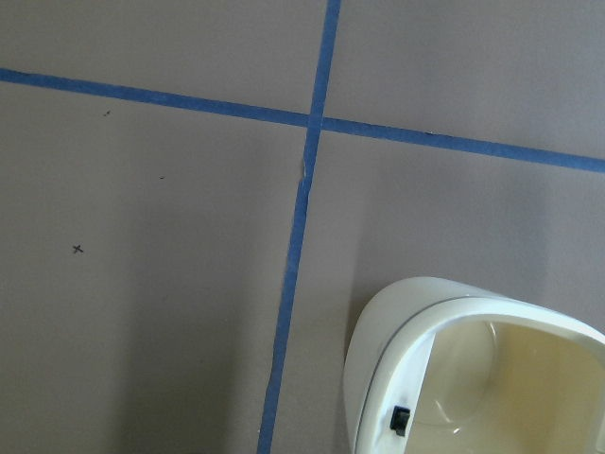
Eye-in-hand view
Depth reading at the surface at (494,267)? 0.338 meters
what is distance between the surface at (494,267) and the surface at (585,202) 0.086 meters
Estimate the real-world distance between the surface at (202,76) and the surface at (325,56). 0.096 meters
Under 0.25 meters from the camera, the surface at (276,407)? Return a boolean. false
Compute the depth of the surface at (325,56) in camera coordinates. 0.336 meters
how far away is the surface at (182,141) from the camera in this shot 0.338 meters
